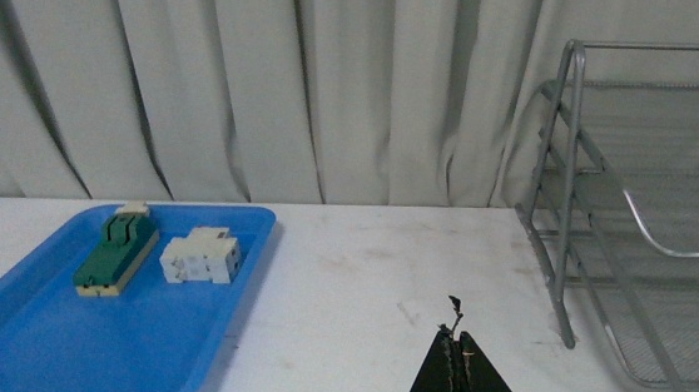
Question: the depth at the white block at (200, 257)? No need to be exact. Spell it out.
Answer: Fifty-eight centimetres

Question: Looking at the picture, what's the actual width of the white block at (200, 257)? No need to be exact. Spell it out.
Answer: Nine centimetres

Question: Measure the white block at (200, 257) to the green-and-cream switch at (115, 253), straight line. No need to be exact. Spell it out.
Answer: Eleven centimetres

